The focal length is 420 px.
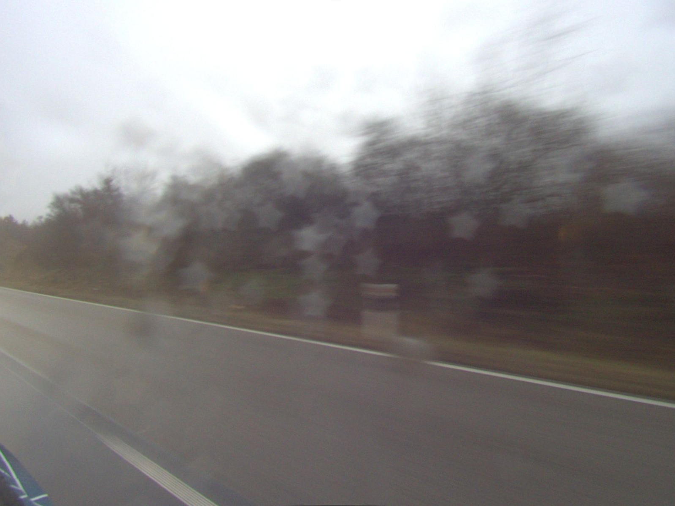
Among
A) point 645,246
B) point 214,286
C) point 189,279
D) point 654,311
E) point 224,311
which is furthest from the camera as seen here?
point 189,279

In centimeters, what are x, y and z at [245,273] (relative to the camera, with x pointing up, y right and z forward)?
(-79, -354, 1622)

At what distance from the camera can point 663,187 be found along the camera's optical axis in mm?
8136

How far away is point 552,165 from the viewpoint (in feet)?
32.3

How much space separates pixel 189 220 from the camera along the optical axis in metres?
21.2

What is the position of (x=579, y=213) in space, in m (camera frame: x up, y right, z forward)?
(0.84, 5.27, 9.16)

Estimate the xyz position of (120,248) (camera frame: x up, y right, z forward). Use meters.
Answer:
(0.28, -13.40, 25.93)

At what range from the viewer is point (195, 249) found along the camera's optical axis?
65.3 feet

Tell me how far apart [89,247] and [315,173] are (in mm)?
25662

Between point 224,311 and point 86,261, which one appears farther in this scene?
point 86,261

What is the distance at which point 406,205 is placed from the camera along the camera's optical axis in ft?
43.8

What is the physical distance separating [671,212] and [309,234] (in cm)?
1014

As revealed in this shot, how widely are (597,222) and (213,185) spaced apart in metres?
16.1

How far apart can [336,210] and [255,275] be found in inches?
172

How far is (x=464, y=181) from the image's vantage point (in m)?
11.8

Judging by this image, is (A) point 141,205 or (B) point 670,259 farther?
(A) point 141,205

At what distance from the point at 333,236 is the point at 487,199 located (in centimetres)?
475

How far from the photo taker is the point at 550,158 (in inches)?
455

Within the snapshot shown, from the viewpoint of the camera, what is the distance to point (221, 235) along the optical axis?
62.4 ft

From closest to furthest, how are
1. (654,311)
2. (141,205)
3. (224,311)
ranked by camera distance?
(654,311), (224,311), (141,205)

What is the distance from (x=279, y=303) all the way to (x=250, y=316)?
1354 millimetres

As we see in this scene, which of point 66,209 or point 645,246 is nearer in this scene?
point 645,246

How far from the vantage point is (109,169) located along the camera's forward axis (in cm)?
2655
